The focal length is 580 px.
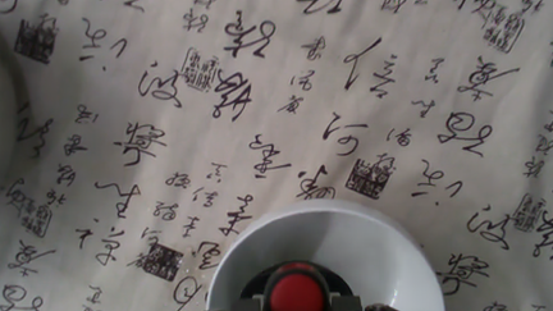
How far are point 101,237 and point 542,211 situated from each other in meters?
0.390

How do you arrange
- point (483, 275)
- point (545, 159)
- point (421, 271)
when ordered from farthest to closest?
point (483, 275) → point (545, 159) → point (421, 271)

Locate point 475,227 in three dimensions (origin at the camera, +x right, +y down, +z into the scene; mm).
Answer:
(172, 62, 495)

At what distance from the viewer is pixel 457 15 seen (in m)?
0.455

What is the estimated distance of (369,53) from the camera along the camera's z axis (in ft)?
1.537

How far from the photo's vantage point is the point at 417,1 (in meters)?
0.455

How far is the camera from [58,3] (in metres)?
0.485

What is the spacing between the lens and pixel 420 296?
1.493 feet

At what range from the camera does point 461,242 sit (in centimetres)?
50.0

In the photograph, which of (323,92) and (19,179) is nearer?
(323,92)

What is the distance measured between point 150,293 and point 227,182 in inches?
5.19

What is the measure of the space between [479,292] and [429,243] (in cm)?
6.4

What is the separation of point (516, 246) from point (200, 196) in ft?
0.919

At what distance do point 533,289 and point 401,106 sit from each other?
20.3 cm

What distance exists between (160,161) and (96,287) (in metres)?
0.138

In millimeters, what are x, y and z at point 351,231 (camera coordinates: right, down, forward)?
(64, 65, 492)

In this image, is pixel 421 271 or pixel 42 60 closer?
pixel 421 271

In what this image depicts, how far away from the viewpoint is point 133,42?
1.598ft

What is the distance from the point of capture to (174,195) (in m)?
0.518

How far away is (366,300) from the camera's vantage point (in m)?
0.506

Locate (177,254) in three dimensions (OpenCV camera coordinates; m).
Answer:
(-0.090, 0.089, 0.532)

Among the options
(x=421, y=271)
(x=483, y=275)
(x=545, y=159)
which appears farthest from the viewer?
(x=483, y=275)

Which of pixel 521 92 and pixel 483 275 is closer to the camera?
pixel 521 92
